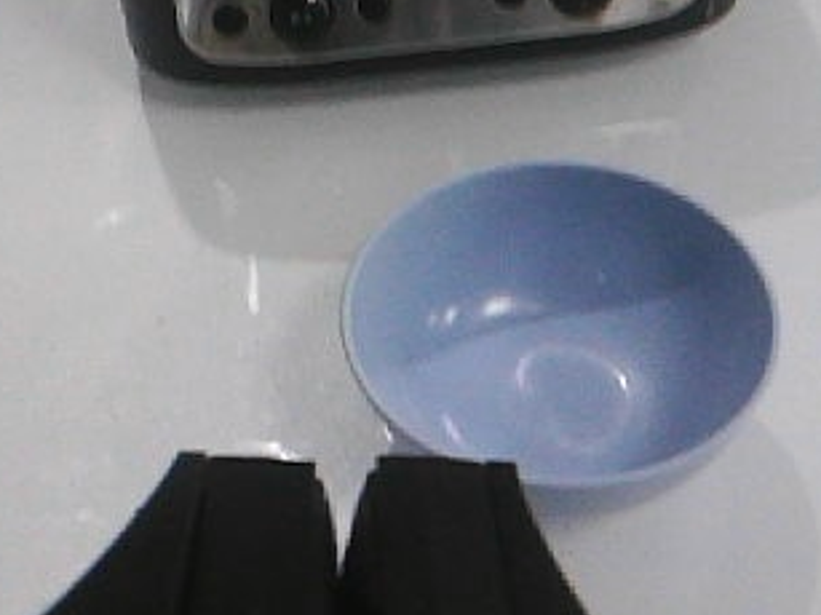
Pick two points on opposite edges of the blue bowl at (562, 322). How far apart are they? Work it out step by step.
Physical span ≈ 13.0 cm
Opposite edges: (363, 253), (754, 391)
Span in the image = √((754 - 363)² + (391 - 253)²) = 415 px
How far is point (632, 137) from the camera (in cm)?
54.3
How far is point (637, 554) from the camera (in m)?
0.414
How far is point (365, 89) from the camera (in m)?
0.576
